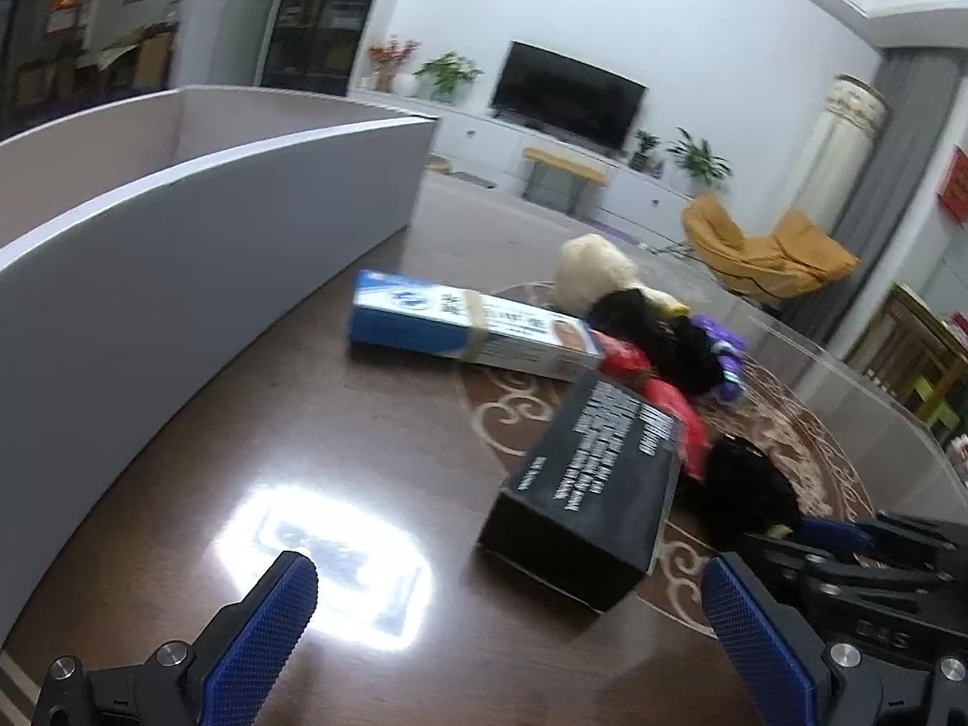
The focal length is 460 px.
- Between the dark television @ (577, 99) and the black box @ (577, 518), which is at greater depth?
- The dark television
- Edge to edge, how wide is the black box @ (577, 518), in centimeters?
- Roughly 5.5 cm
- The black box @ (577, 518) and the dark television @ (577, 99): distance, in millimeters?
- Roughly 2882 mm
